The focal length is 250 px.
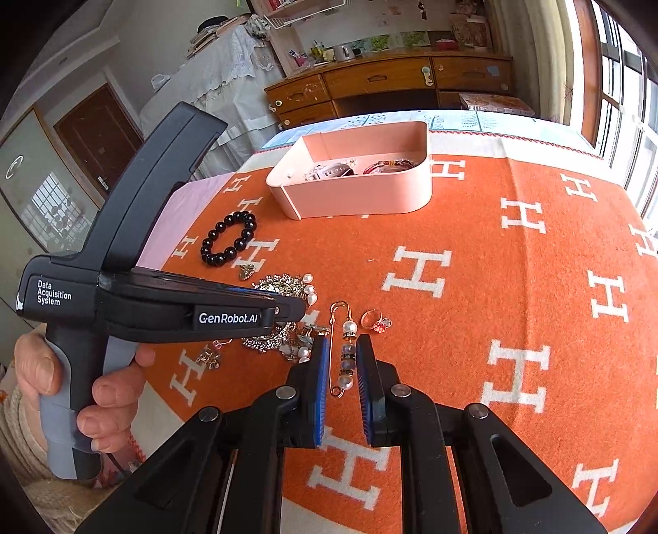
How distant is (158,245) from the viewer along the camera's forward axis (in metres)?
0.706

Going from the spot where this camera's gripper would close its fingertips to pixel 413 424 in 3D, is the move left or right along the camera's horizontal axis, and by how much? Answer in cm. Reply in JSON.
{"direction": "right", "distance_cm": 2.0}

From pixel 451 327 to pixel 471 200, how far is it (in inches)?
5.36

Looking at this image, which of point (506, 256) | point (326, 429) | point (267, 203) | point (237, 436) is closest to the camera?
point (237, 436)

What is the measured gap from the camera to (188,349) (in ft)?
0.722

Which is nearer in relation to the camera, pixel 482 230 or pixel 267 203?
pixel 482 230

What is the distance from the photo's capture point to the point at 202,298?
3.29 inches

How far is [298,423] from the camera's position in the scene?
7.0cm

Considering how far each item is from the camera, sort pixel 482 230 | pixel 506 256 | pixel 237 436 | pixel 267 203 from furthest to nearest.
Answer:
pixel 267 203
pixel 482 230
pixel 506 256
pixel 237 436

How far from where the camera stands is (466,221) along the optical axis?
202 mm

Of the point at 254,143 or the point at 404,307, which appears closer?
the point at 404,307

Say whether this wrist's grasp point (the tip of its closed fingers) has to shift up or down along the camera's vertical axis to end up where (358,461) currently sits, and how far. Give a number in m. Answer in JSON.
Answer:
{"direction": "down", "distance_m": 0.073}

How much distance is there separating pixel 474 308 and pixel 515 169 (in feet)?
0.652

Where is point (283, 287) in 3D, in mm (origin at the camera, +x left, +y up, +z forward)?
(50, -4, 221)

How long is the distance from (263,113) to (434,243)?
1427mm

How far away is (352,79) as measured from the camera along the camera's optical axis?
2.817 ft

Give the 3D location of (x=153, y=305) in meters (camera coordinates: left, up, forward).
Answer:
(0.065, -0.008, 0.070)

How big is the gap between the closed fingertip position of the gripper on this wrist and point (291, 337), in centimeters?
7.2

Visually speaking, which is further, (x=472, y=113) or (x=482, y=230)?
(x=472, y=113)

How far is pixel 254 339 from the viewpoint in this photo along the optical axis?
0.198m

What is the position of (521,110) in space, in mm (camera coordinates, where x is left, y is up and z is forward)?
(-586, 557, 505)

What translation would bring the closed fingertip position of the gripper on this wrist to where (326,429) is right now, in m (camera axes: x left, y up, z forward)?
(0.010, -0.058, 0.014)

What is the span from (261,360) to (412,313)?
0.398ft

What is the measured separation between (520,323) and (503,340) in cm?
1.9

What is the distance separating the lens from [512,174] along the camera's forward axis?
8.53 inches

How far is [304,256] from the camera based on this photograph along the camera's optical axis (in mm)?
239

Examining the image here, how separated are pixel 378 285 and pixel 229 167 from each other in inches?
64.83
